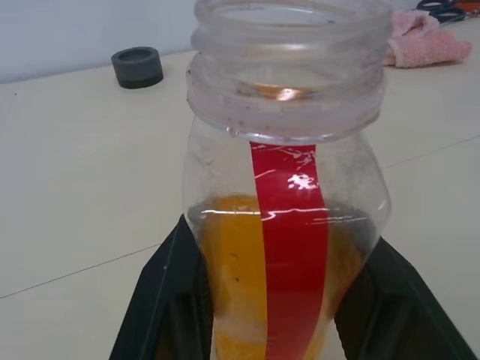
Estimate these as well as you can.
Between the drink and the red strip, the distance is 1.5 cm.
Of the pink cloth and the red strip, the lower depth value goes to the red strip.
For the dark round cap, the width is 6.1 cm.
